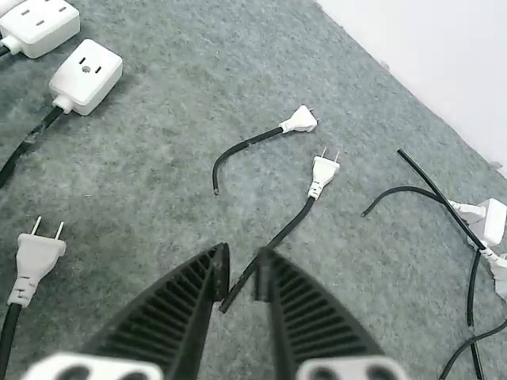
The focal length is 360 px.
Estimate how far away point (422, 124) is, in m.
0.434
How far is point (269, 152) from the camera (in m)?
0.311
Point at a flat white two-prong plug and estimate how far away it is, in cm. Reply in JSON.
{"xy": [324, 171], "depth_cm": 31.7}
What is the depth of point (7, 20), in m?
0.242
